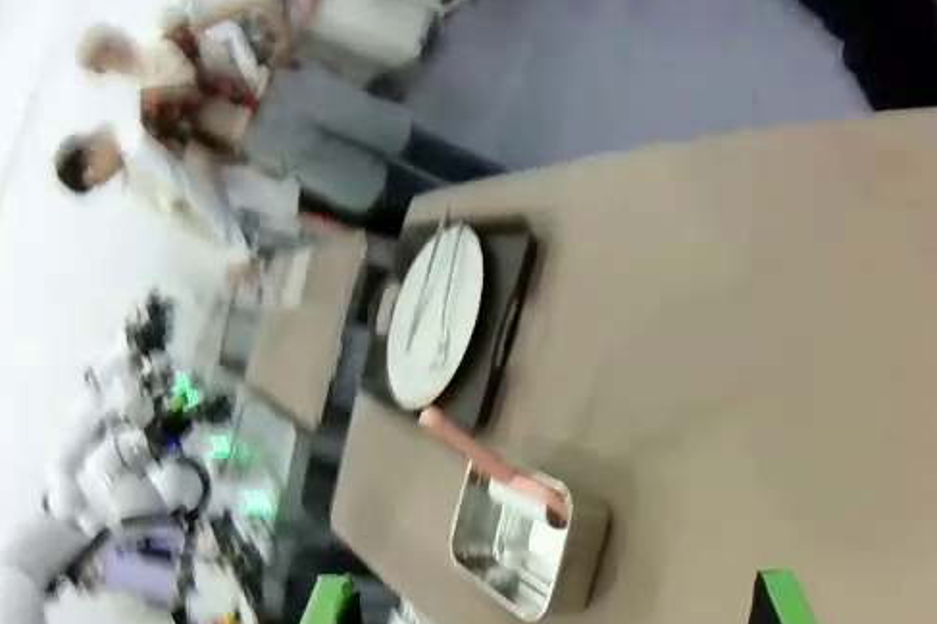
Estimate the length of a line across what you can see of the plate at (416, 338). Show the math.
Physical size ~ 26.8 cm
Opposite edges: (405, 409), (463, 223)
Apparent size = sqrt((463 - 405)**2 + (409 - 223)**2) = 195 px
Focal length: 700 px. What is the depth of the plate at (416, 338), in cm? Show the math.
Depth = focal length * physical size / apparent size = 700 * 26.8 / 195 = 96.2 cm
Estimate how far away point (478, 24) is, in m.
3.74
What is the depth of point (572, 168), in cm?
78.7
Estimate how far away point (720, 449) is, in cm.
54.5
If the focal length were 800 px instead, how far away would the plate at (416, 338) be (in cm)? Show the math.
Depth = focal length * physical size / apparent size = 800 * 26.8 / 195 = 109.9 cm
